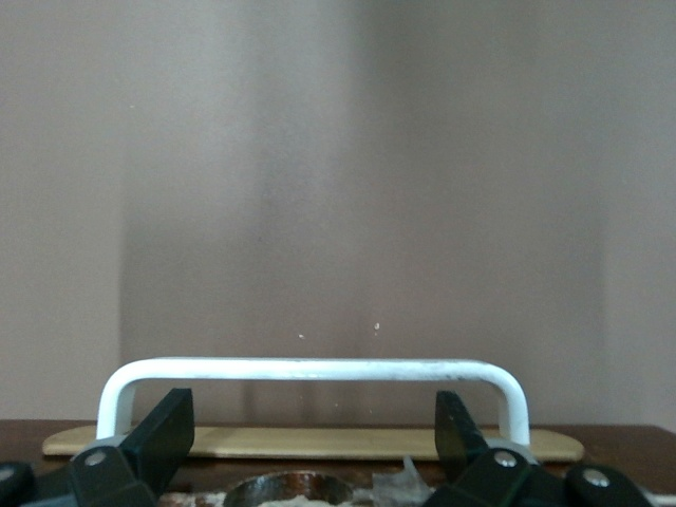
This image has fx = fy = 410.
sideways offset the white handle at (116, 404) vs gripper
left 7.9 cm
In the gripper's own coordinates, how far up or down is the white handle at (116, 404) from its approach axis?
up 0.5 cm
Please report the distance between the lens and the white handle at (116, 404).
approx. 16.1 cm
